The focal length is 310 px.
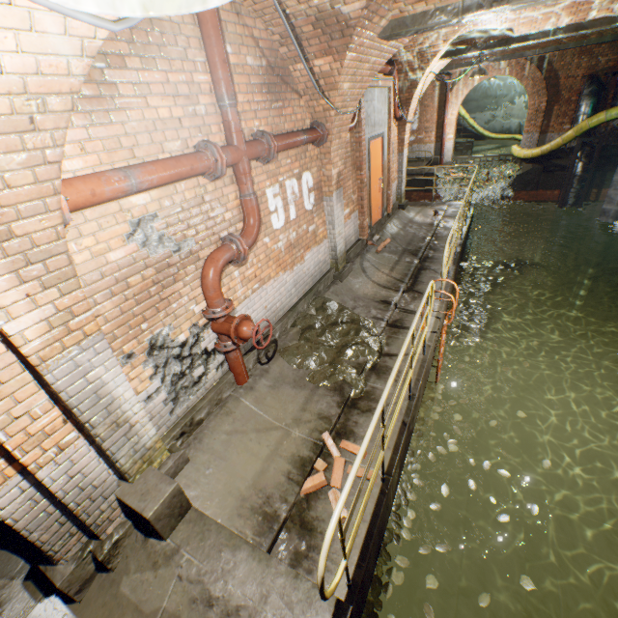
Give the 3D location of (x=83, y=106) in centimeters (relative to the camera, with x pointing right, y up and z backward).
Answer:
(-170, 152, -233)

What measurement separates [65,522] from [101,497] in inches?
12.6

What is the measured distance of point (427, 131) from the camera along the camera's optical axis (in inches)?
671

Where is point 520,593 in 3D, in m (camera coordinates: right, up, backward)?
(4.25, -5.70, -6.20)

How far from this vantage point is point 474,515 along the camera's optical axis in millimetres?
7320

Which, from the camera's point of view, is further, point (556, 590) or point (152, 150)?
point (556, 590)

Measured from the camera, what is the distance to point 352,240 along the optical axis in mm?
7586

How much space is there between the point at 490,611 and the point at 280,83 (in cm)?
996

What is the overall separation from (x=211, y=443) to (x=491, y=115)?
28.7m

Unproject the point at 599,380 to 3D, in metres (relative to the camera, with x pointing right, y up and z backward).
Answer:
(9.74, -2.41, -10.37)

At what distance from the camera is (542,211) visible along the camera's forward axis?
14.7 meters

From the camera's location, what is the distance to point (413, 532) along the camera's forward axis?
679cm

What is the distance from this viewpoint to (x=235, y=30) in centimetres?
346

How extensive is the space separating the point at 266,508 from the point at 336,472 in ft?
2.76

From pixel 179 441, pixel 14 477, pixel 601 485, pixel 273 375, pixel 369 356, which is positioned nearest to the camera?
pixel 14 477

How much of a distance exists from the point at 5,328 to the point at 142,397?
56.8 inches

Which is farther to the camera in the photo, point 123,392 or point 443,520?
point 443,520

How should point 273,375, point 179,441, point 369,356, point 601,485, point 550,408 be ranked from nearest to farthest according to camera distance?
point 179,441
point 273,375
point 369,356
point 601,485
point 550,408

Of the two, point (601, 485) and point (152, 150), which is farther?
point (601, 485)

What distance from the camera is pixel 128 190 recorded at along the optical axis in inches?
99.9

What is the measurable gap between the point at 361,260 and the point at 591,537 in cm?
806

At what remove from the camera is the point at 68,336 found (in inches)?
89.7

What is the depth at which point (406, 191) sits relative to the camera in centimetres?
1697
